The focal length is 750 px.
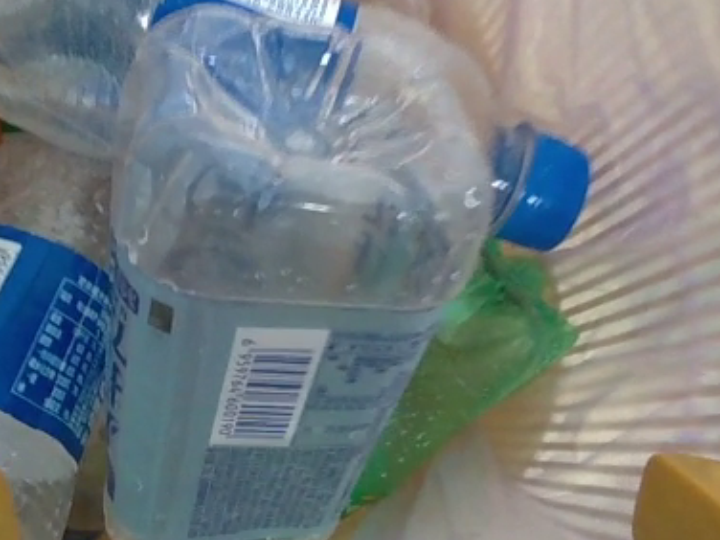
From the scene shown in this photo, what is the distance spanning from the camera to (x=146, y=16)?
0.534 ft

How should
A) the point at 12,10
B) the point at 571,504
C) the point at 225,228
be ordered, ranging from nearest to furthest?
the point at 225,228
the point at 12,10
the point at 571,504

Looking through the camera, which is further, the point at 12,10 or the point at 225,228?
the point at 12,10

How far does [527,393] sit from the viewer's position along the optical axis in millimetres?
219

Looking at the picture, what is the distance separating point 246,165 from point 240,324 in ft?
0.089

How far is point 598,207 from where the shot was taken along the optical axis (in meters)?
0.203

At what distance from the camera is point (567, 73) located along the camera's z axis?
206mm

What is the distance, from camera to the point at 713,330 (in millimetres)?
169

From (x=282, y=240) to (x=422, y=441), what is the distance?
0.112 m

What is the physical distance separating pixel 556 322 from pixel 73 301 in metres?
0.128

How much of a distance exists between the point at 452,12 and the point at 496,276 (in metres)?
0.090

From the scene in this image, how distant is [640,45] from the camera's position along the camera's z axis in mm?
184

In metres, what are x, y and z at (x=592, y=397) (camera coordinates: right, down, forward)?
(0.060, 0.033, 0.200)

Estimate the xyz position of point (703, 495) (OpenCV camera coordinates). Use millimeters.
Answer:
(36, 24, 83)

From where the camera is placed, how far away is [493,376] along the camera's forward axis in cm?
20.9

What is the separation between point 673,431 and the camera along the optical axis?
171 millimetres

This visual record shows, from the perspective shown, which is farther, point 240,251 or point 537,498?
point 537,498
